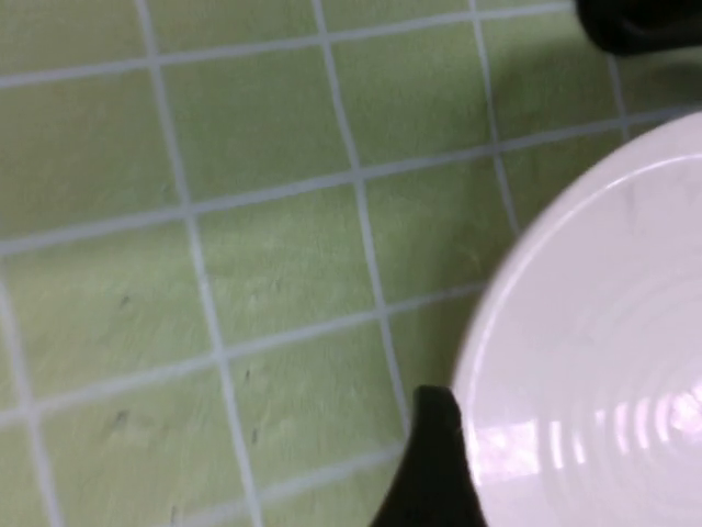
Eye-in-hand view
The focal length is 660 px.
Input: Pick the farther one: the spot at x=347, y=449 or the spot at x=603, y=97.
Output: the spot at x=603, y=97
Input: How far is the spot at x=600, y=497 from me, looking through this camera?
Output: 196mm
Input: what is distance of the spot at x=596, y=421 to the camera
Output: 197mm
Input: what depth is the spot at x=502, y=332 at
Output: 185mm
Input: Estimate how far the spot at x=596, y=421 lies from the spot at x=85, y=63 in the physical scene.
Output: 176mm
